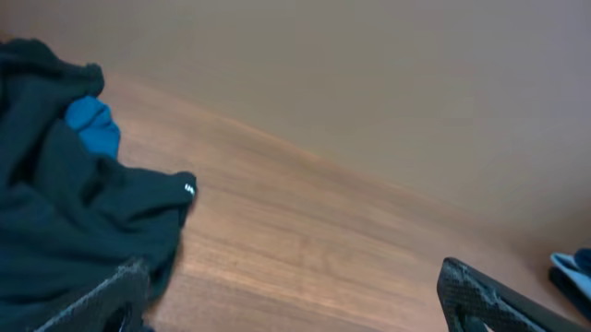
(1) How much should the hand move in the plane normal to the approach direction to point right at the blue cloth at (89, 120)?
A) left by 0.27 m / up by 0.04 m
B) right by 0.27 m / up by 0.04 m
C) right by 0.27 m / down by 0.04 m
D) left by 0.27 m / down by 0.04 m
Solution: D
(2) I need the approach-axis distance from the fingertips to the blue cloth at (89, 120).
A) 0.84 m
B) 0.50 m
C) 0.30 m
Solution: C
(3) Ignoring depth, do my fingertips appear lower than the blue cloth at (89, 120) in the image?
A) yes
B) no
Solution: A
